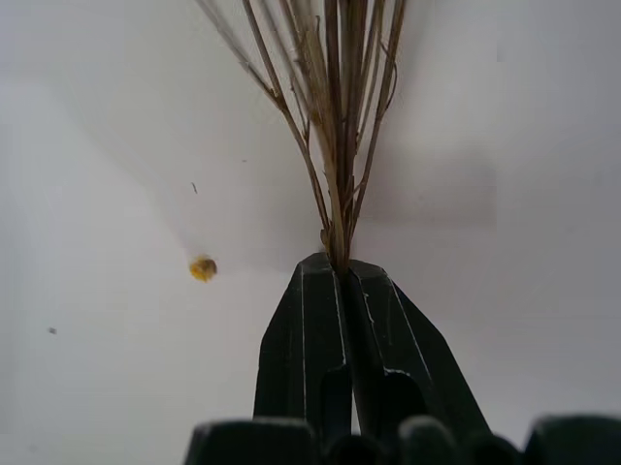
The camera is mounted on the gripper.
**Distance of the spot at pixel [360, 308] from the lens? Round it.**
7 cm.

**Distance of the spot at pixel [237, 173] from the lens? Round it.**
11 cm.

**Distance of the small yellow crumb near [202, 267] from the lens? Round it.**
12 cm.

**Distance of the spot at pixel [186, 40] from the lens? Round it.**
10 cm.

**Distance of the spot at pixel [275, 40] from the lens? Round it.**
9 cm.

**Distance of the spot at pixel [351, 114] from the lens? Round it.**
9 cm.

